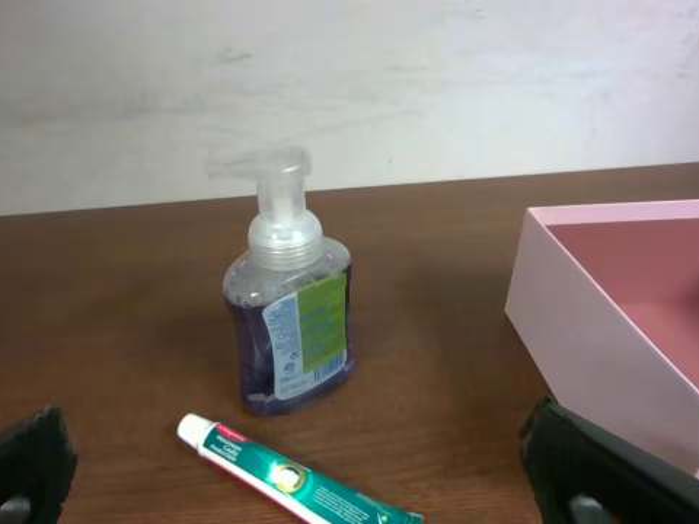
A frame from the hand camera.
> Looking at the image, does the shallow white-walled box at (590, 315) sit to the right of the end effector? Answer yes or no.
yes
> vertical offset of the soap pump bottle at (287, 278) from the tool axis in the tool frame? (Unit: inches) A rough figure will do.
down by 2 inches
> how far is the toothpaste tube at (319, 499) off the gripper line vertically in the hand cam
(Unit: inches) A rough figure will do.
down by 6 inches
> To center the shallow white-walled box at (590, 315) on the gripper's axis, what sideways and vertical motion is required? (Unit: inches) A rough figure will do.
right by 6 inches / down by 3 inches
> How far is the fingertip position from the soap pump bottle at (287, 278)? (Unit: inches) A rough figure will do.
6 inches
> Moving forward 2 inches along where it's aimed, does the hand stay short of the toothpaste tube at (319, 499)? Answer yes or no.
yes
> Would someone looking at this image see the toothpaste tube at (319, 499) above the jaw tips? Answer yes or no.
no
